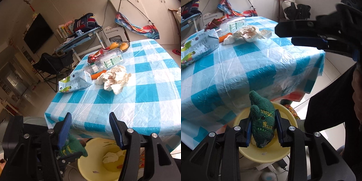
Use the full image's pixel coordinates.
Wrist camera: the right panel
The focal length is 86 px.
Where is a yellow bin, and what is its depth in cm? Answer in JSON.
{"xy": [264, 154], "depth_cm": 26.4}
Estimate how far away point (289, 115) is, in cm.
27.1
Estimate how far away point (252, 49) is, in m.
0.177
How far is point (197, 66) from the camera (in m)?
0.144
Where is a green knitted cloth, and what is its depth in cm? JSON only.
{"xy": [262, 119], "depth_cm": 9.0}
